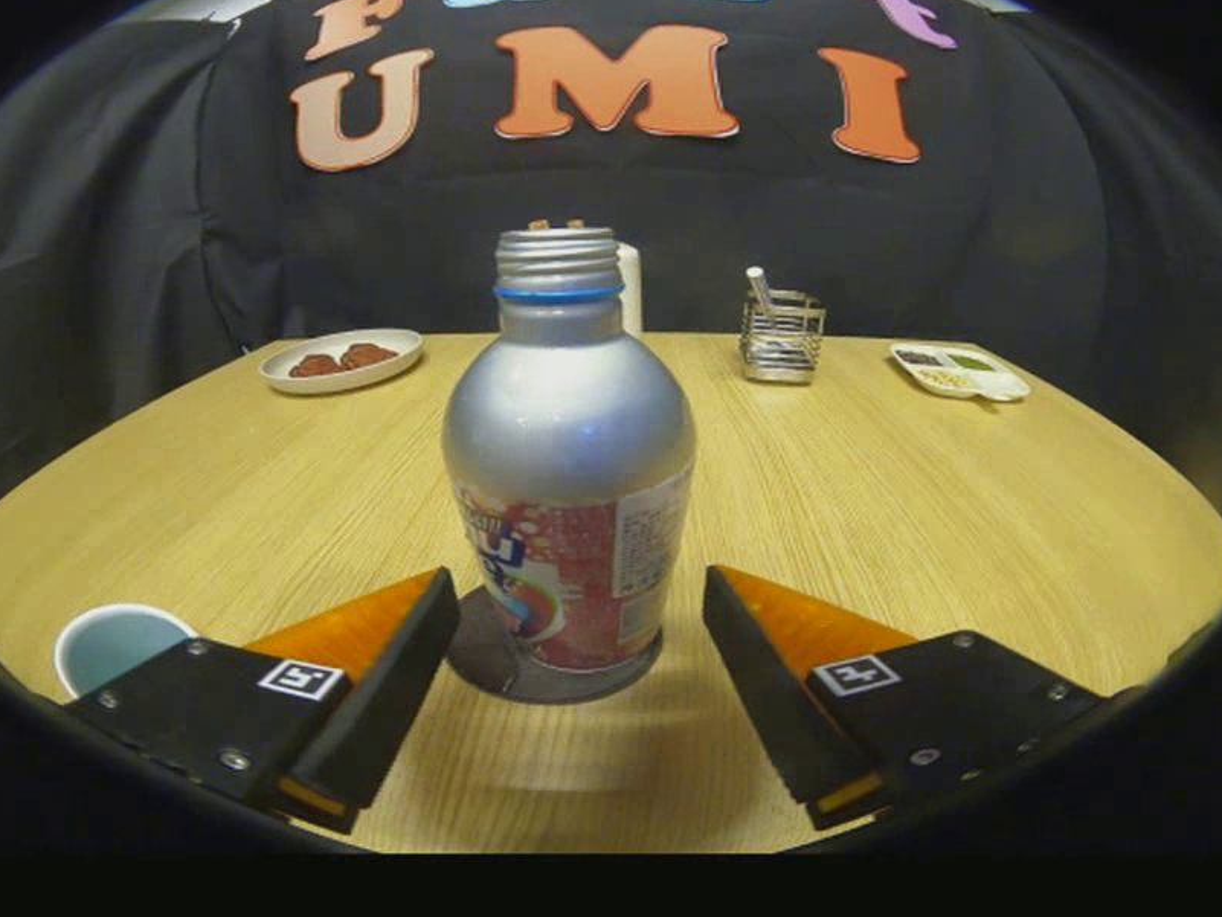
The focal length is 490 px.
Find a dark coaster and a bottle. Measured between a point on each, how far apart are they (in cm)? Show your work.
Dark coaster: at (492, 662), depth ≈ 18.3 cm
Bottle: at (568, 464), depth ≈ 11.4 cm
Difference across the image ≈ 12.0 cm
Depth difference = 18.3 - 11.4 = 6.9 cm
Straight-line distance = √(difference across the image² + depth difference²) = √(12.0² + 6.9²) = 13.8 cm
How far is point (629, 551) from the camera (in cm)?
13.1
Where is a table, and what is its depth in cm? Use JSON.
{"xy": [949, 525], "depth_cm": 23.7}
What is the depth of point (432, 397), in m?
0.515
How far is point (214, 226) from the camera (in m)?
0.740
